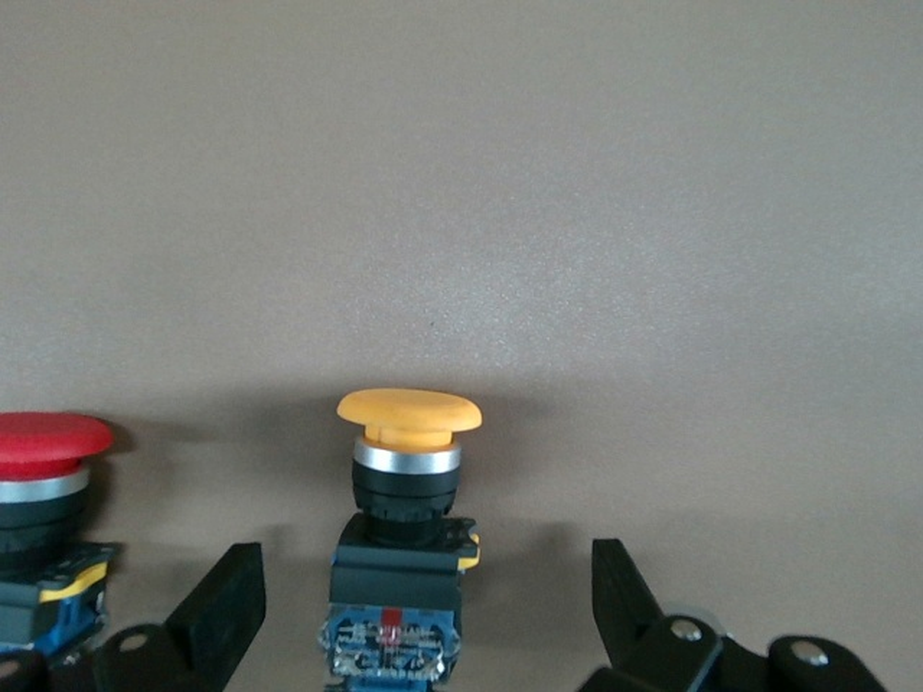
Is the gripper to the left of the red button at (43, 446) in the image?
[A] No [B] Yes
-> [A] No
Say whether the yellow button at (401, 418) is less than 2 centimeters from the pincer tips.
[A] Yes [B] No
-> [B] No
